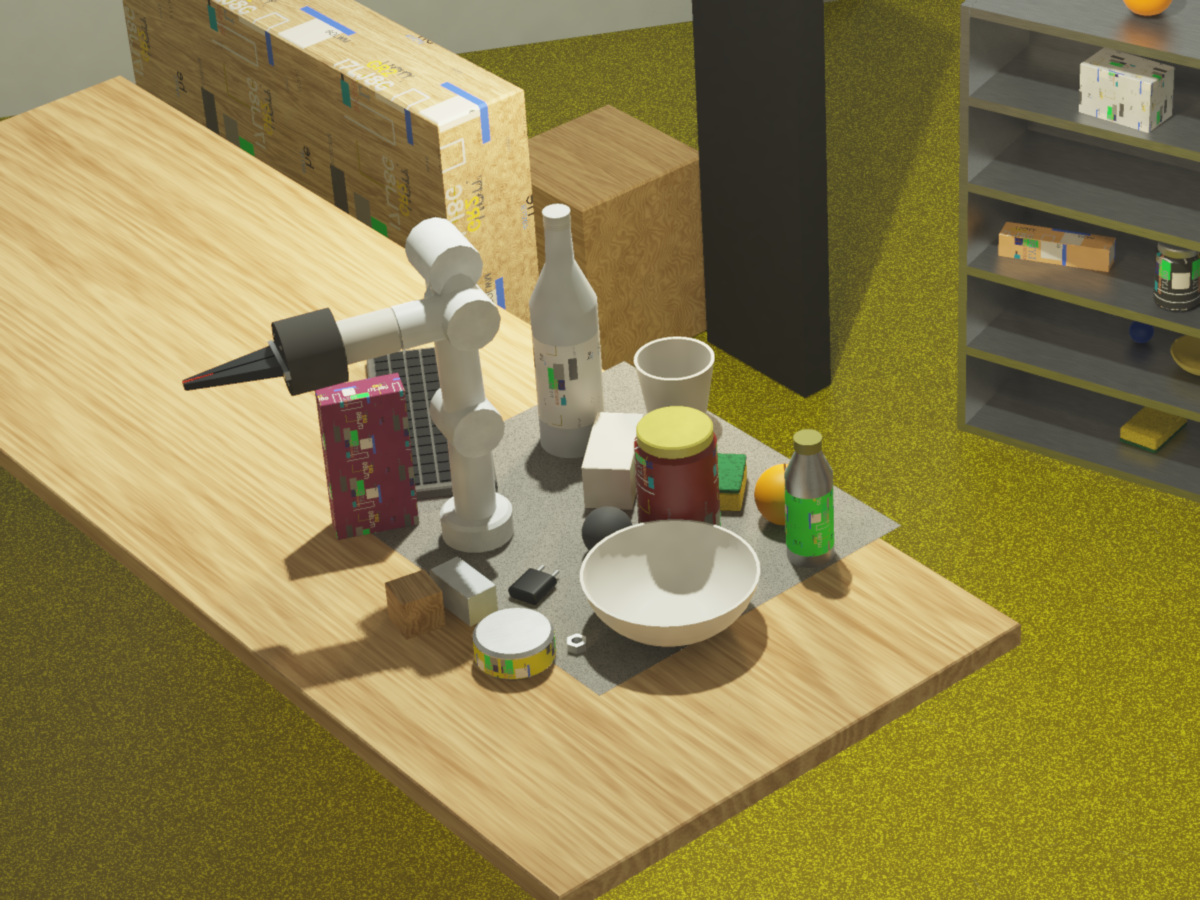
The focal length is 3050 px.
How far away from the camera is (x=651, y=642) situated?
10.274 feet

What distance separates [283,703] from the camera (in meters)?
4.528

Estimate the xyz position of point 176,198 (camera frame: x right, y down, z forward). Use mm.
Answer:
(-560, -333, 4036)

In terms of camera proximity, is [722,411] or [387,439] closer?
[387,439]

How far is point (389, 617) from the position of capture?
10.632 feet

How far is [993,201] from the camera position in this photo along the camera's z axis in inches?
191.25

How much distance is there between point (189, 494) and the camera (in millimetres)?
3457

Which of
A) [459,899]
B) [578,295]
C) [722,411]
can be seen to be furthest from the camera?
[722,411]

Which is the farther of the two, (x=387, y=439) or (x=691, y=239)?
(x=691, y=239)

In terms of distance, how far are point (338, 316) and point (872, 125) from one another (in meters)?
2.361

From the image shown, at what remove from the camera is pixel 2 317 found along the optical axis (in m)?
3.807

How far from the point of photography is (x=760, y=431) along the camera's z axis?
5.054 metres

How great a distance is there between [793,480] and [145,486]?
766 mm

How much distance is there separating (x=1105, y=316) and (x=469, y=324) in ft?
6.839

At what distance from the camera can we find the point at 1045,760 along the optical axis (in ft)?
14.169

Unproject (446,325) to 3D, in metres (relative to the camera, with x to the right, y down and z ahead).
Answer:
(-0.157, -0.127, 3.119)

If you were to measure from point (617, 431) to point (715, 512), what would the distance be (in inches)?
7.48

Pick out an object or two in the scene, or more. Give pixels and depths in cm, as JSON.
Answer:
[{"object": "plug", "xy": [533, 585], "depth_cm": 324.9}, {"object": "cup", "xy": [675, 373], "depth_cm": 352.6}]
